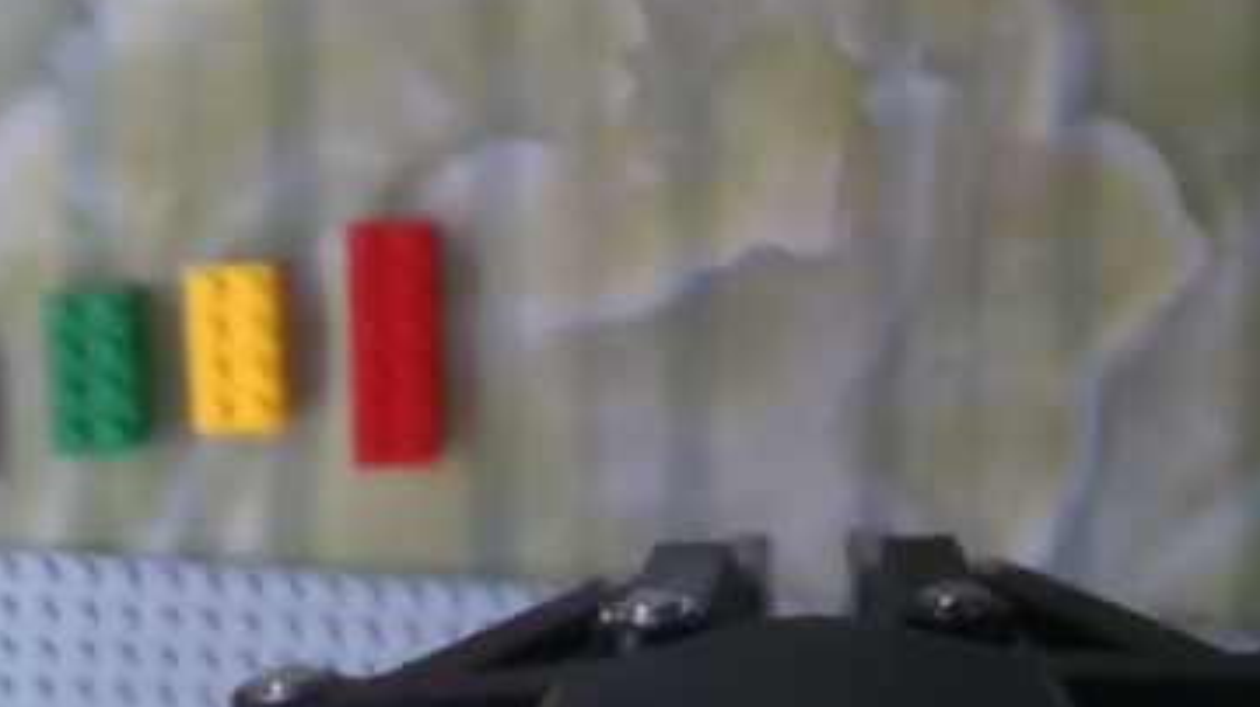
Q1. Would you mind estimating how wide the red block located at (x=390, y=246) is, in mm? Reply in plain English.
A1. The red block located at (x=390, y=246) measures 17 millimeters across.

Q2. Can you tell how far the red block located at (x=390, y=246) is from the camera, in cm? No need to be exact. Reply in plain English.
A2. The range from the camera to the red block located at (x=390, y=246) is 32 centimeters.

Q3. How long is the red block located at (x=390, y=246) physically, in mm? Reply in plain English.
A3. The estimate for the length of the red block located at (x=390, y=246) is 48 millimeters.

